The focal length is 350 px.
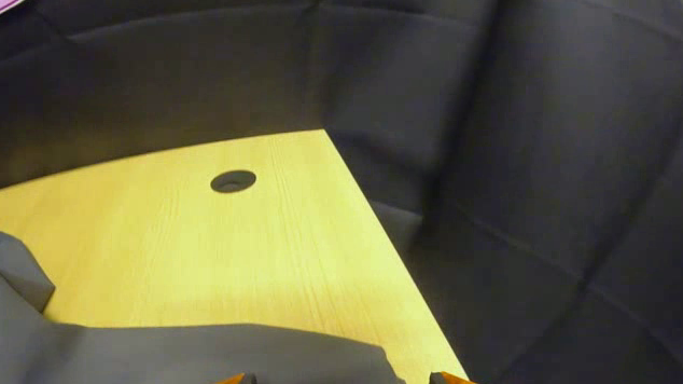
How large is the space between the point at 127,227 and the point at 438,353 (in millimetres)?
310

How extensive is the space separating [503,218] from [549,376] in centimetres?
26.4

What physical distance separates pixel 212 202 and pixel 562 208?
391 mm

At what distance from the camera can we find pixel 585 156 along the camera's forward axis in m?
0.320

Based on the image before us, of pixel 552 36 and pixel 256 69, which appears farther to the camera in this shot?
pixel 256 69

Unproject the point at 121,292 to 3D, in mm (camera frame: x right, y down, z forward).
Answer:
(-173, 83, 220)

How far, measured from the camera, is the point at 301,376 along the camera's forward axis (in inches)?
6.23

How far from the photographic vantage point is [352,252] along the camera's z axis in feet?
0.857

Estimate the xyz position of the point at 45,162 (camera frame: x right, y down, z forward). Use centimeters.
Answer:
(-46.3, -7.4, 39.6)

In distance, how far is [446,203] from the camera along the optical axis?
19.74 inches

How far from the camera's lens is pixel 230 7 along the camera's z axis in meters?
0.347

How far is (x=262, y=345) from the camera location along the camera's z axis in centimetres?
17.8

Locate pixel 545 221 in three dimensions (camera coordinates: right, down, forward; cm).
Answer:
(24.7, 3.3, 36.6)

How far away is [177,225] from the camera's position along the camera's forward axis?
30.0 cm

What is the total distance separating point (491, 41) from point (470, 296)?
413mm

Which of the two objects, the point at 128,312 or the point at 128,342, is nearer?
the point at 128,342

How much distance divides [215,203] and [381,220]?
31.1 cm

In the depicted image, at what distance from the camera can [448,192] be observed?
1.631 feet

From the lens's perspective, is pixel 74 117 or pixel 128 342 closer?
pixel 128 342

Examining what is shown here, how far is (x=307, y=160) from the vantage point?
41.9 cm

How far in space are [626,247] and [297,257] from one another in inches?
14.06

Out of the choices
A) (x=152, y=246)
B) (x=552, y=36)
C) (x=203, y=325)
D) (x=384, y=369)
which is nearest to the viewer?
(x=384, y=369)

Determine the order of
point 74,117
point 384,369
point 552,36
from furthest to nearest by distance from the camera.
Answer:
point 74,117 > point 552,36 > point 384,369
